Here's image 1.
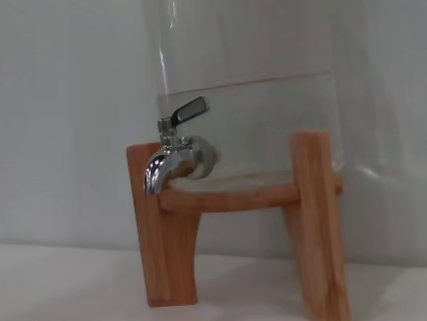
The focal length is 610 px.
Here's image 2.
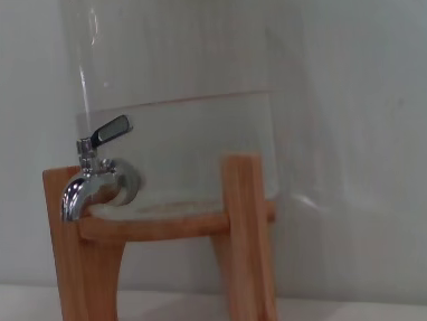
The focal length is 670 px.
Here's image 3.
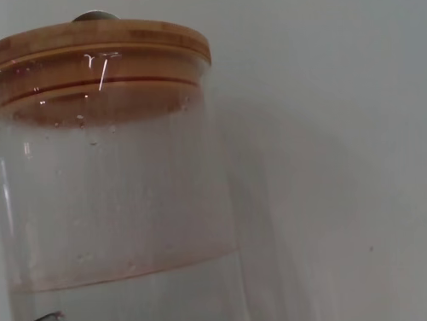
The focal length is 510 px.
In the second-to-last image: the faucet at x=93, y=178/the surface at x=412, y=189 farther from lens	the surface at x=412, y=189
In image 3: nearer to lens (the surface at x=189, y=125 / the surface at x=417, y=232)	the surface at x=189, y=125
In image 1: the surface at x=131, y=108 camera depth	0.72 m
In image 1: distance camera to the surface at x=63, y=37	0.77 m
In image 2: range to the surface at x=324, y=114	0.57 m
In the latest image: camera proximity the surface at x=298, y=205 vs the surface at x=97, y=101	the surface at x=97, y=101
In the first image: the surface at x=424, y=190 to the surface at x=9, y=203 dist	0.60 m
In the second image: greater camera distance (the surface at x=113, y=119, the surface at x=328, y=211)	the surface at x=328, y=211
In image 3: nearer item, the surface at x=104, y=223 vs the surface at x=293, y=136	the surface at x=104, y=223
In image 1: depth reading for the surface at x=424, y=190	0.55 m
